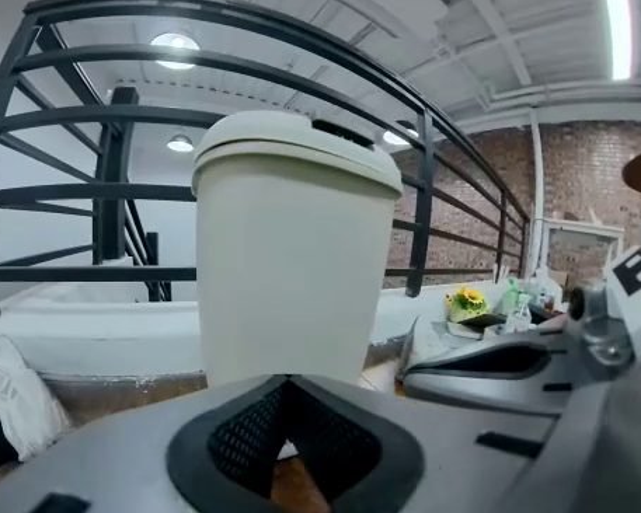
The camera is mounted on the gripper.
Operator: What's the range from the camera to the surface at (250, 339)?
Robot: About 154 millimeters.
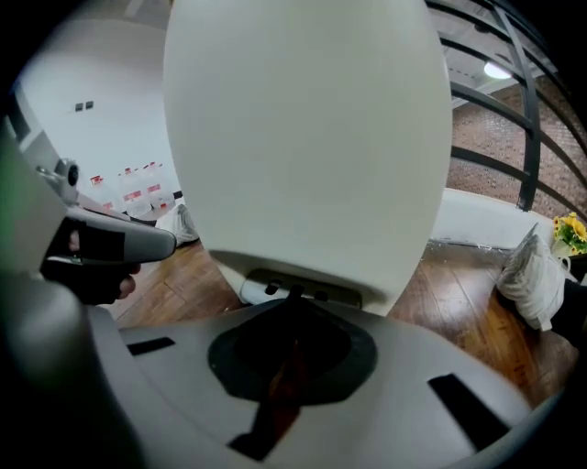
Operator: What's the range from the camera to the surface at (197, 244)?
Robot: About 317 millimeters.
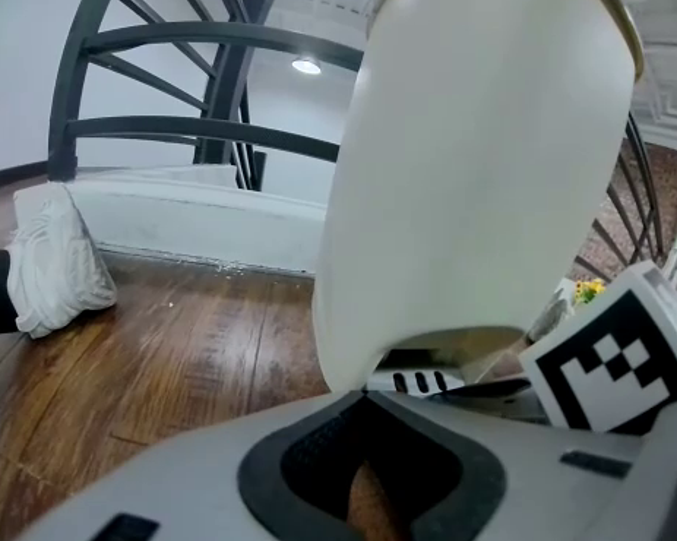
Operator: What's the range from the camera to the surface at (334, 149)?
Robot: About 372 millimeters.
